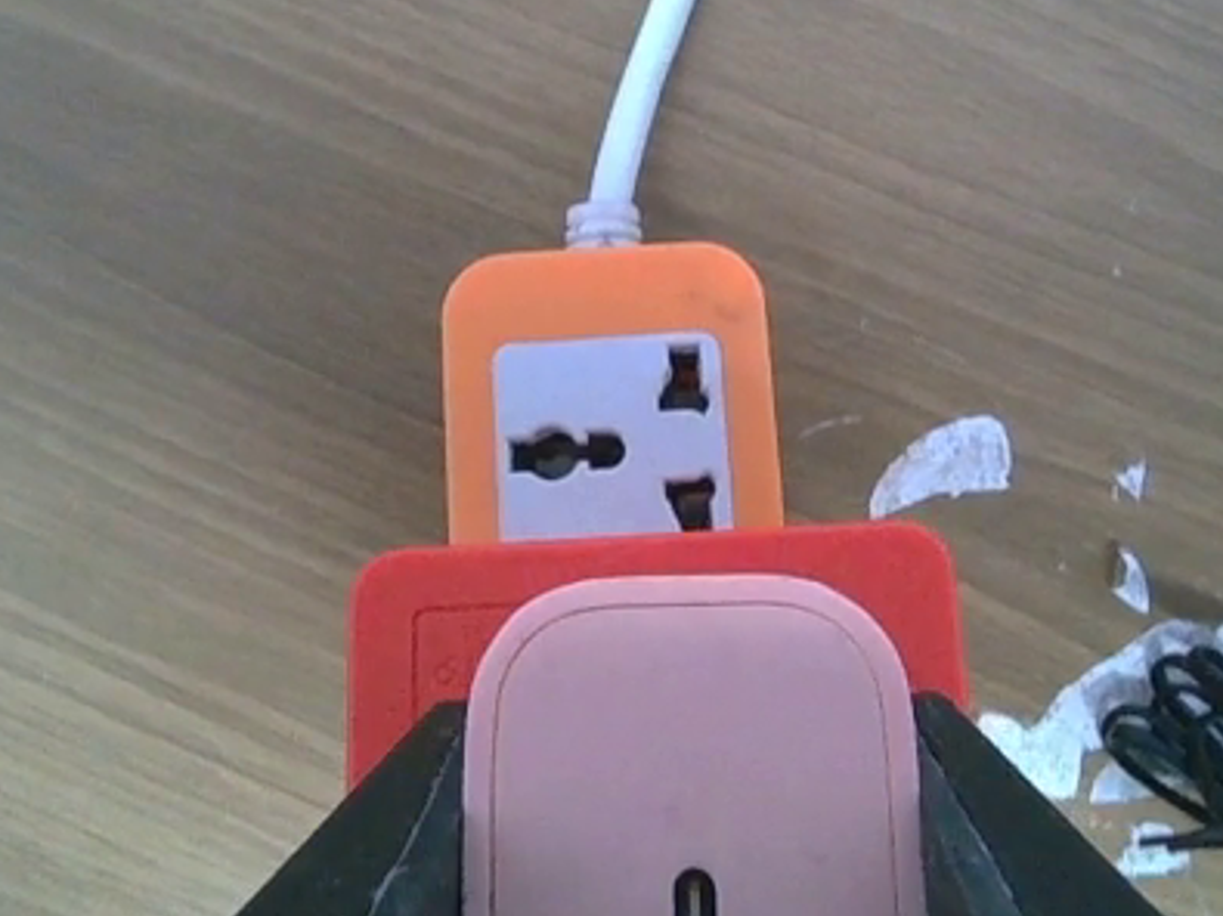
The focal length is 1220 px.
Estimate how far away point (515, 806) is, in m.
0.080
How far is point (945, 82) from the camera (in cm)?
21.9
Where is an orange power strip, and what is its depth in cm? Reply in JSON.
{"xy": [608, 283], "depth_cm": 18.0}
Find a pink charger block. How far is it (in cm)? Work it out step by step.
Position in the image: (692, 676)
Endpoints: (465, 826), (918, 826)
Size in the image = 918 - 465 = 453 px
True size ~ 2.9 cm
Distance from the camera = focal length * true size / size in the image = 1220 * 2.9 / 453 = 7.8 cm
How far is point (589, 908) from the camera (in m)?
0.075
